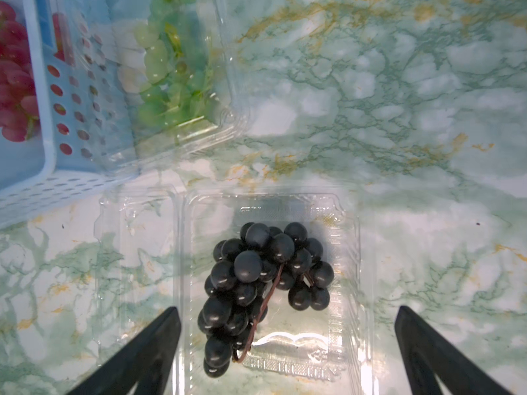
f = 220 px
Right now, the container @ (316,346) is 12 cm from the gripper tips.
